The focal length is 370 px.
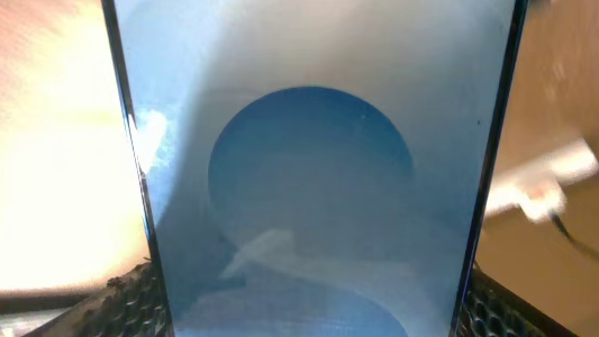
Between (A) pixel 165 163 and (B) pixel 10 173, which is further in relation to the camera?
(B) pixel 10 173

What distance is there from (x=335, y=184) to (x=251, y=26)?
35 mm

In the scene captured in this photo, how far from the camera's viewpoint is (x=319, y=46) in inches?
2.58

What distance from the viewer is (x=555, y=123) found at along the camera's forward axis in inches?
13.35

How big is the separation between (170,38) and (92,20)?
3.02 inches

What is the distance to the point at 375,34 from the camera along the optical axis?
6.4 cm

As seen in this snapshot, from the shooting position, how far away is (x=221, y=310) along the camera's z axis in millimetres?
92

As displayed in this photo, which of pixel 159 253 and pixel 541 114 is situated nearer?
pixel 159 253

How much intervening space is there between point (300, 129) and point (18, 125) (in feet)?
0.479

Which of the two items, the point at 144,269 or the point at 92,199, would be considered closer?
the point at 144,269

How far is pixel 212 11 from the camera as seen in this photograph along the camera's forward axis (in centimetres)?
6.4

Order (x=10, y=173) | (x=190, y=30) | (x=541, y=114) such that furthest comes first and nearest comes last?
1. (x=541, y=114)
2. (x=10, y=173)
3. (x=190, y=30)

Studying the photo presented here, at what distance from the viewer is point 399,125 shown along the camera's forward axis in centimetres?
7.0

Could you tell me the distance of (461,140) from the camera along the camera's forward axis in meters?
0.071

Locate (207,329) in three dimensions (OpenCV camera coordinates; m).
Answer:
(-0.023, 0.041, 0.095)

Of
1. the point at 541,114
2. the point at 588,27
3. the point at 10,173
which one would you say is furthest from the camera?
the point at 541,114

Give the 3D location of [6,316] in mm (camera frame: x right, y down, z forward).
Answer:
(-279, 141, 365)

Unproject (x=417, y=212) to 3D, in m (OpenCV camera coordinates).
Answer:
(0.026, 0.010, 0.078)

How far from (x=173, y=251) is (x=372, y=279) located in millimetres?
47

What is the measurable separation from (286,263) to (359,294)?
0.064 ft

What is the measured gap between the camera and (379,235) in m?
0.081

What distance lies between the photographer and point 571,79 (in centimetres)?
26.3

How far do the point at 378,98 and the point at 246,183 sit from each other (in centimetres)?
3.2
